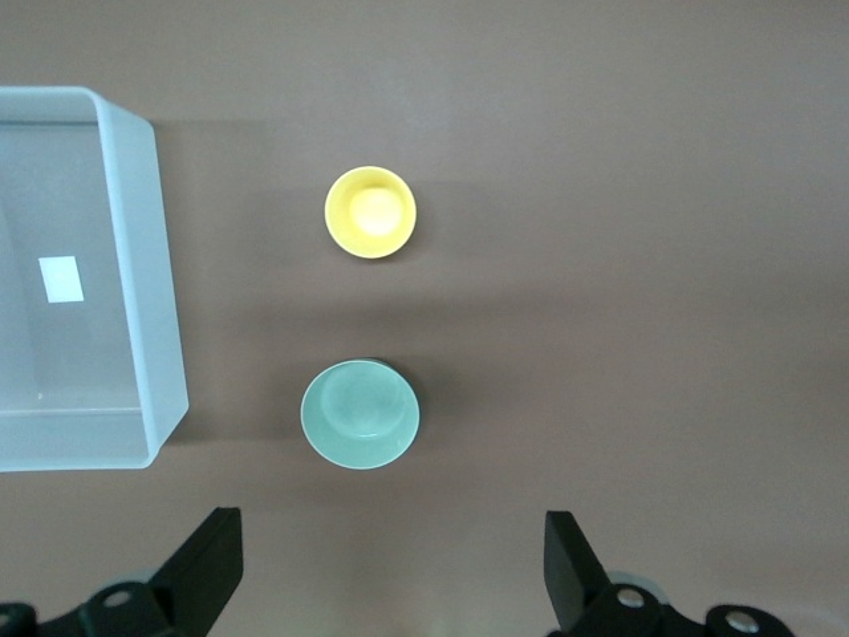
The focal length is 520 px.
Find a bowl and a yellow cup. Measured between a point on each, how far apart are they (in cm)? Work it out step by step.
Bowl: pixel (358, 405), depth ≈ 57.0 cm
Yellow cup: pixel (369, 206), depth ≈ 51.4 cm
Difference across the image ≈ 20.8 cm
Depth difference = 57.0 − 51.4 = 5.6 cm
Straight-line distance = √(difference across the image² + depth difference²) = √(20.8² + 5.6²) = 21.5 cm
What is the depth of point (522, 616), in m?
0.649
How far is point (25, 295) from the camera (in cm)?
52.1
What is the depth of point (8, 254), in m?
0.510
